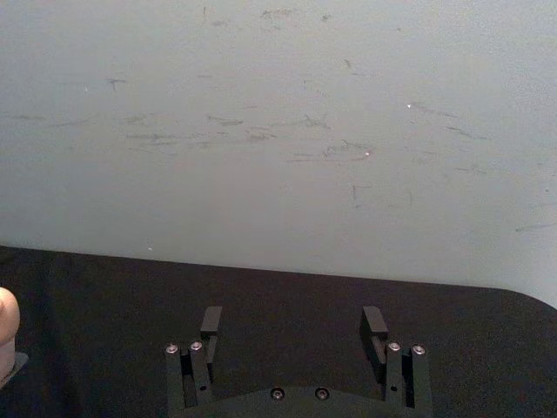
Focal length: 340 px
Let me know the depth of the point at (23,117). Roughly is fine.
40cm.
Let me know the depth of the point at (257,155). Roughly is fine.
39cm.
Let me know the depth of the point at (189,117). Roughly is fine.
38cm.
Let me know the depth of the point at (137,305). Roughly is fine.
36cm.
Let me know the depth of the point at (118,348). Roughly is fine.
31cm.
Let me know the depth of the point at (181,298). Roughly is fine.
37cm.
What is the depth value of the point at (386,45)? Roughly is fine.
33cm.
